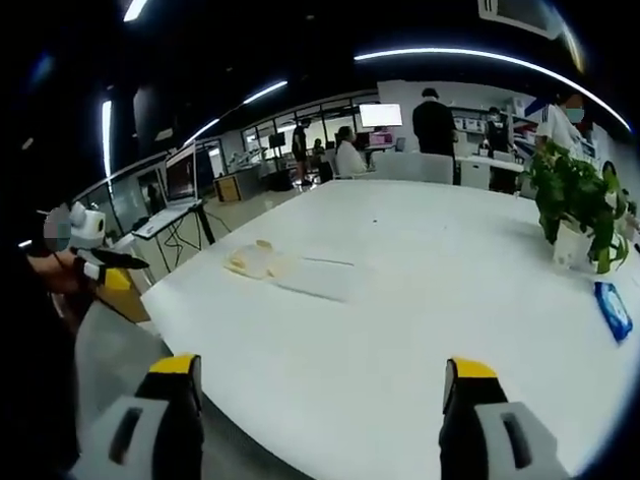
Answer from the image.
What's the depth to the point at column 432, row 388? 0.178 m
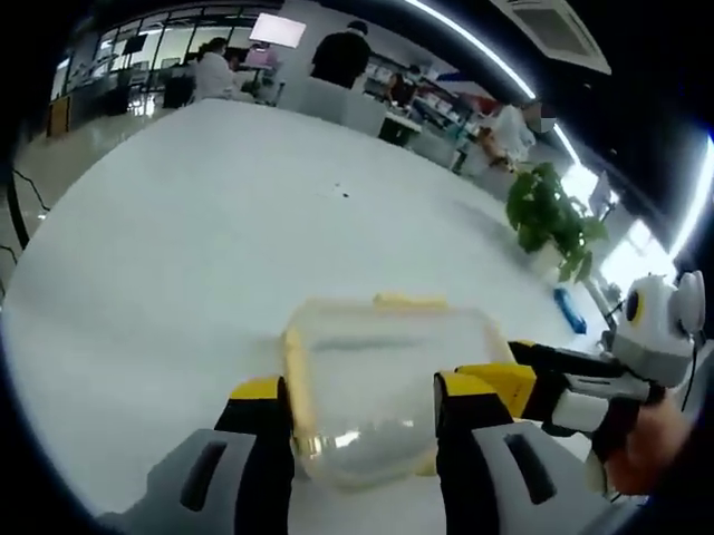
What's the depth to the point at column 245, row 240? 0.229 m
